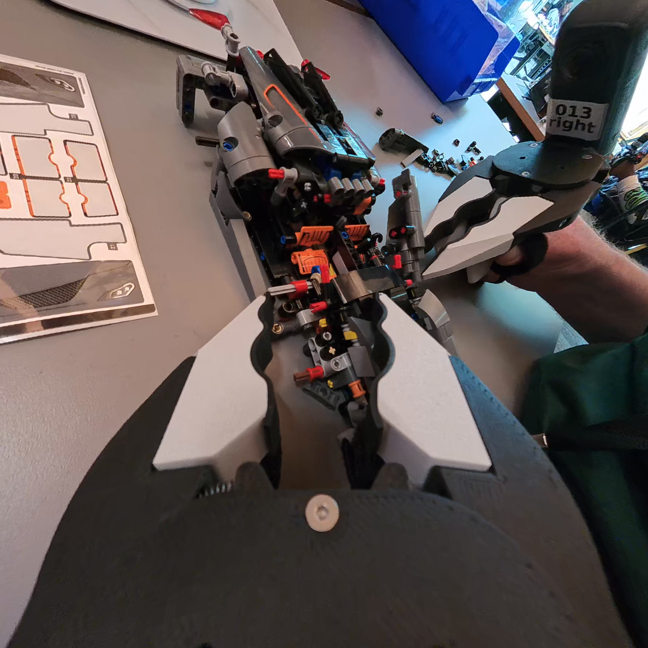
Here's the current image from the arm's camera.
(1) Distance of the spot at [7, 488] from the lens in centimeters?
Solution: 9.2 cm.
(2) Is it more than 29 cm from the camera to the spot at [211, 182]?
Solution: No.
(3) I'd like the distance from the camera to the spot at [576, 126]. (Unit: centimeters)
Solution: 20.1 cm.
